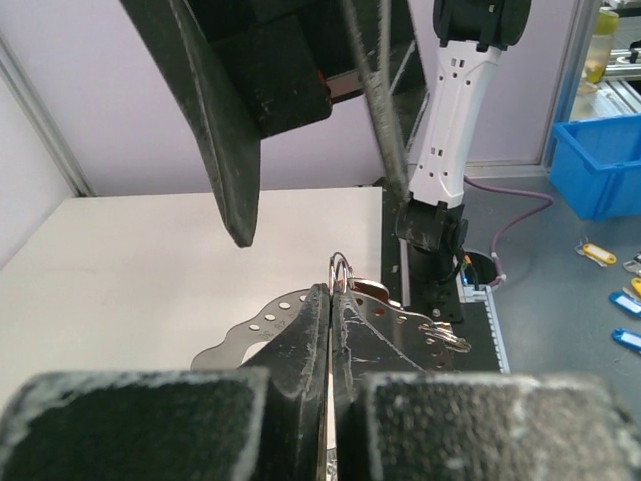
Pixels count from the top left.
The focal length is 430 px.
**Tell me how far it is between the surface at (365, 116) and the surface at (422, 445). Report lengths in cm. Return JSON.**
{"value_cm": 85.1}

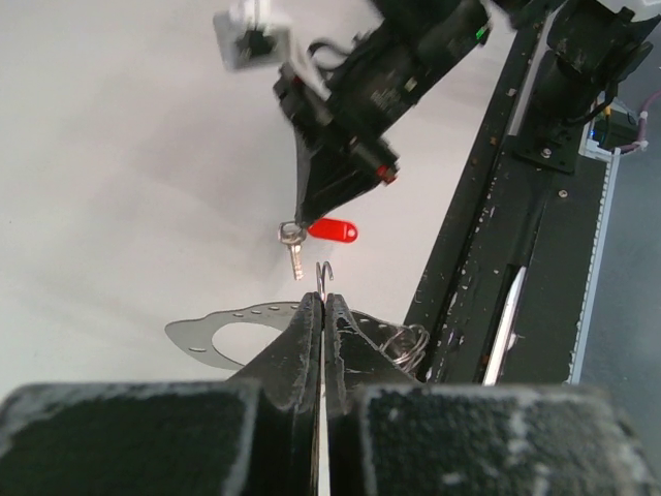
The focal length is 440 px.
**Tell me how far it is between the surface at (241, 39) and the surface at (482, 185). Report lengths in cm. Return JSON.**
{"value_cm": 34.0}

